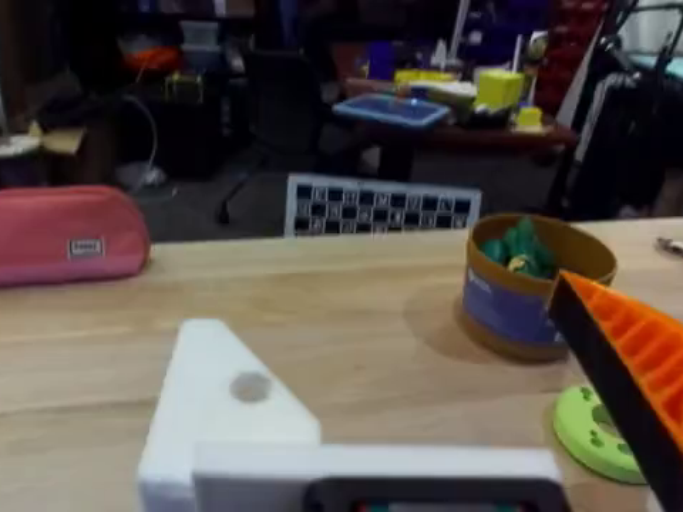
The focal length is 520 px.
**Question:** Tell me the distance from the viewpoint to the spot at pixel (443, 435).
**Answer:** 1.4ft

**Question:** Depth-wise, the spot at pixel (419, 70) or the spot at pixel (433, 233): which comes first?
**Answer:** the spot at pixel (433, 233)

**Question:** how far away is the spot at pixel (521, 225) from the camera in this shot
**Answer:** 1.8ft

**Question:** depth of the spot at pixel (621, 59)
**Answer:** 8.0ft

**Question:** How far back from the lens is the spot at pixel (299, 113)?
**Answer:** 7.3ft

